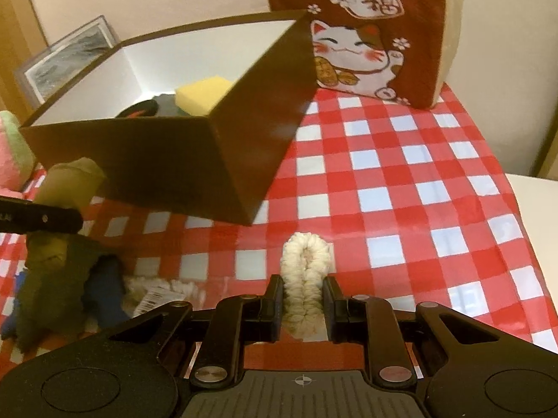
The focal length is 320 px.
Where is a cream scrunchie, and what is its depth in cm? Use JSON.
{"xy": [306, 255], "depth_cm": 14.8}
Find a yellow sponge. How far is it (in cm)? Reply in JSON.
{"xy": [197, 98], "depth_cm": 35.7}
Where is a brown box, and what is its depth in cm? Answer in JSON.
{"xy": [213, 166], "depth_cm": 22.8}
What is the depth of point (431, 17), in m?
0.267
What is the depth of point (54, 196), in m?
0.188
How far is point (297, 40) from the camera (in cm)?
31.7
